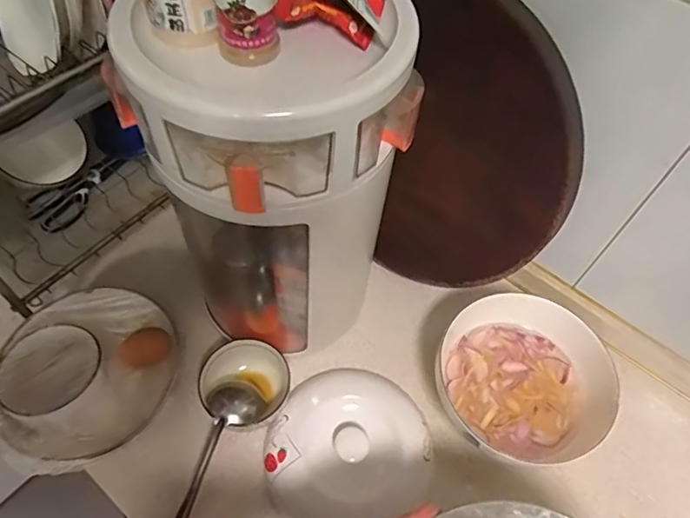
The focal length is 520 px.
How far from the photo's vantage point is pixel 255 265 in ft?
2.03

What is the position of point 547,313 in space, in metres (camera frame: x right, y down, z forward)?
(0.267, 0.072, 0.687)

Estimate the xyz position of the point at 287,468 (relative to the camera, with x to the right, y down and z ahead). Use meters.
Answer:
(-0.065, 0.235, 0.583)

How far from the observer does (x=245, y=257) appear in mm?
618

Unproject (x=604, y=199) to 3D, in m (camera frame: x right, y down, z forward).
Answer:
(0.301, -0.069, 0.606)

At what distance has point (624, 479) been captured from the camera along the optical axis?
0.63 meters

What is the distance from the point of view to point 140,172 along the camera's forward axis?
75.8cm

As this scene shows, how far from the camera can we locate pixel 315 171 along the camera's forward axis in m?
0.41

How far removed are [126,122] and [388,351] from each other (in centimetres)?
43.3

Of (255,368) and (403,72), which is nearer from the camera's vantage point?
(403,72)

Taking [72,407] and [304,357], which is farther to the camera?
[304,357]

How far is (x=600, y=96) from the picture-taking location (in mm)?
527

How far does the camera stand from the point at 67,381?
0.55 meters

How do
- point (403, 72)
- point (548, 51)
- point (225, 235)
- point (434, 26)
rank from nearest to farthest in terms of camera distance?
point (403, 72) < point (548, 51) < point (434, 26) < point (225, 235)

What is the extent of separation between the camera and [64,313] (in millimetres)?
583

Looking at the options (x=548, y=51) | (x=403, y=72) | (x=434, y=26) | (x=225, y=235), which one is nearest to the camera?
(x=403, y=72)

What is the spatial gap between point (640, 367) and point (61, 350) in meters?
0.72

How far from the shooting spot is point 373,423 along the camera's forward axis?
616mm

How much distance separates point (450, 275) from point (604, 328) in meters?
0.23

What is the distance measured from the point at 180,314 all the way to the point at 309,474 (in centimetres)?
26.9

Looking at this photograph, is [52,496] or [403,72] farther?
[52,496]

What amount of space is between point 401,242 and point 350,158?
11.41 inches

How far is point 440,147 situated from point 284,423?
37.3 centimetres
